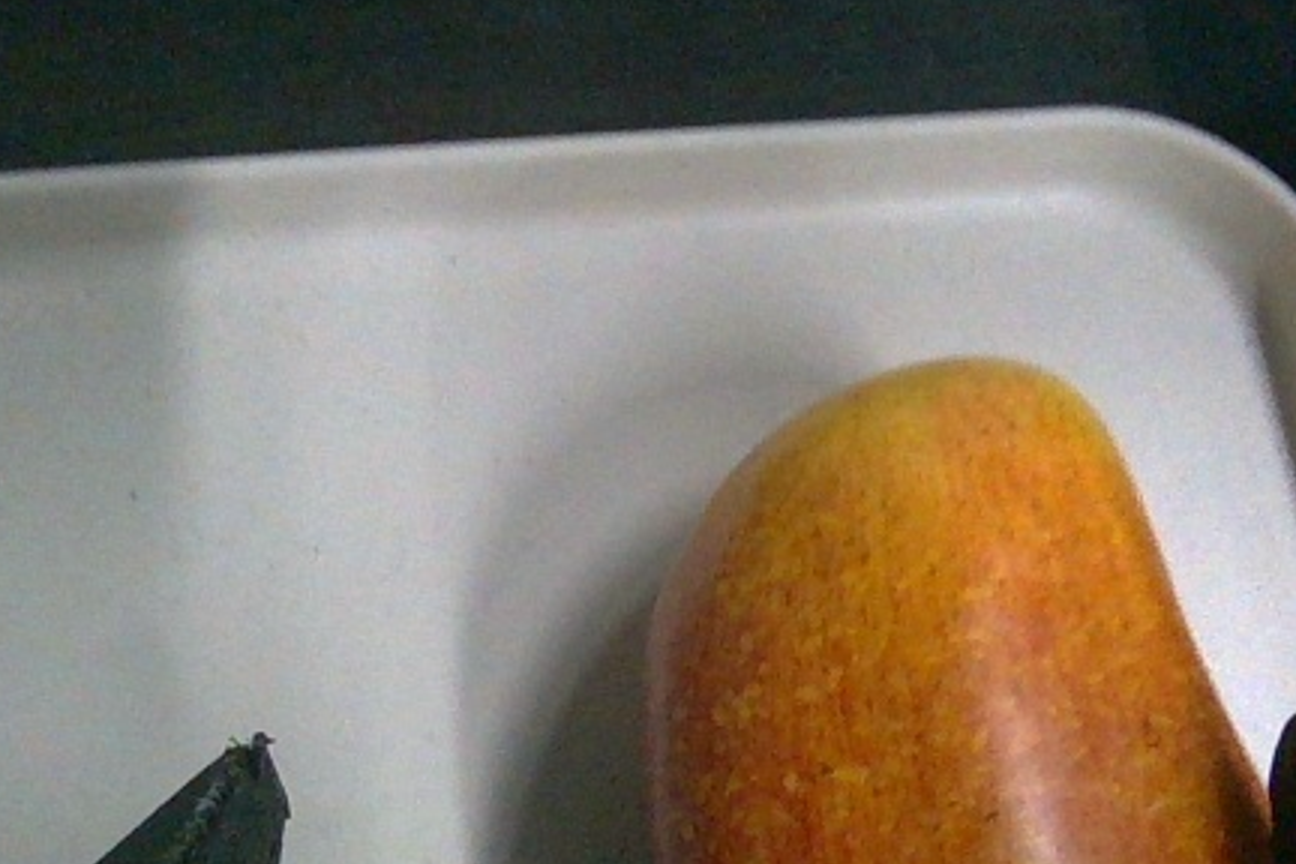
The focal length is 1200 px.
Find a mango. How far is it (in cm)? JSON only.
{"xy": [961, 793], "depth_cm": 9.2}
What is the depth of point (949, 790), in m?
0.092
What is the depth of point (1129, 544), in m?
0.106
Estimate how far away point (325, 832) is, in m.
0.143
